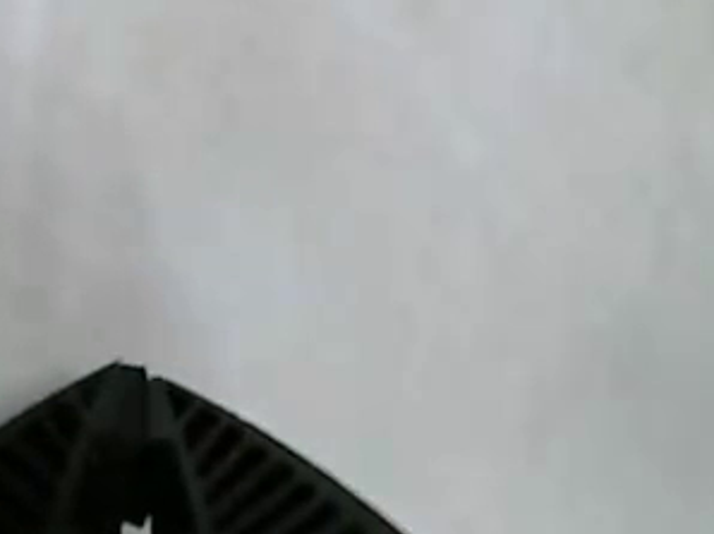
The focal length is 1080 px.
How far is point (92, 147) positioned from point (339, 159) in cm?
2.9

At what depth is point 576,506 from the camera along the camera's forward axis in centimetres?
13.5

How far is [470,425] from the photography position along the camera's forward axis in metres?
0.13

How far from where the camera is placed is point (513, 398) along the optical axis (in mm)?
133

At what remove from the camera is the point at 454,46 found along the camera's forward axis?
0.417 ft

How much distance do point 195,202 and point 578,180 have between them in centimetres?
4.5

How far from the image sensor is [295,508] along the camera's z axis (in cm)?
10.3

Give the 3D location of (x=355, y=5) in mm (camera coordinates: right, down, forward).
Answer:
(0, -30, 126)

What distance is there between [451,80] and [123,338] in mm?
50

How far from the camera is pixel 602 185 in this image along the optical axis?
0.428 feet

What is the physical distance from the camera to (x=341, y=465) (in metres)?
0.13

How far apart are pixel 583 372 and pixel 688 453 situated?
1.5 cm

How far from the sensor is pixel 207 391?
13.0 cm

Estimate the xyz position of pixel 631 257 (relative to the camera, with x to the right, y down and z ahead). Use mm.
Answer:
(31, -1, 132)

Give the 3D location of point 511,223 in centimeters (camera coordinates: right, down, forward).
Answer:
(1.8, -0.5, 13.0)

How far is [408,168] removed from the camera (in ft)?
0.42

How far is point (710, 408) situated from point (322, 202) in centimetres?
5.1
